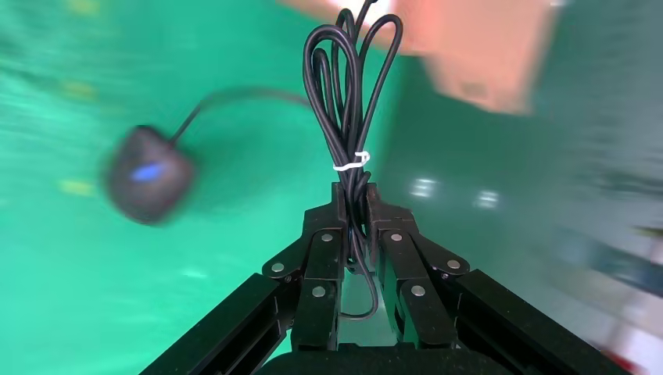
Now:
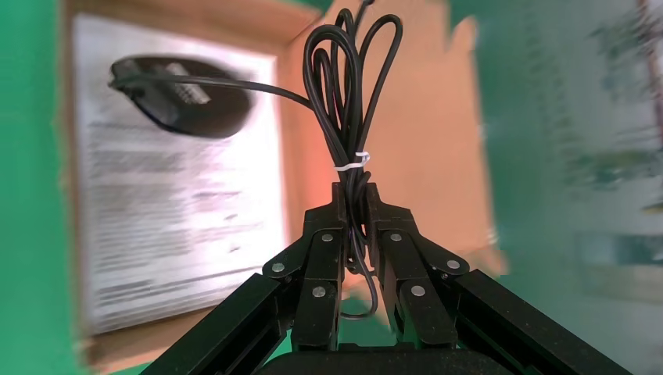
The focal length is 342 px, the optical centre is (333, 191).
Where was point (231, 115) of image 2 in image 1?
out of view
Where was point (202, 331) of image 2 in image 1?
on the gripper
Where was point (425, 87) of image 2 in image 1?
out of view
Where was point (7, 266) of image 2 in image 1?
out of view
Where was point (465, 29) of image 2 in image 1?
out of view
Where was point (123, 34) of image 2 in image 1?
out of view
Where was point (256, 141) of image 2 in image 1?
out of view
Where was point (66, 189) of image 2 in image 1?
out of view
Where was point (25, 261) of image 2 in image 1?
out of view
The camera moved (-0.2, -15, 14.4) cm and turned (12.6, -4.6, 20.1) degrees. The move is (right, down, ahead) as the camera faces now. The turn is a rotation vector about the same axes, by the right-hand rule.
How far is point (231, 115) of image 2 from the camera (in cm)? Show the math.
In image 1: out of view, so can't triangulate
Depth by eye ≈ 28.5 cm
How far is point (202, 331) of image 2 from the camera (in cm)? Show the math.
In image 1: it moves with the camera, so can't triangulate
Depth by eye ≈ 7.9 cm
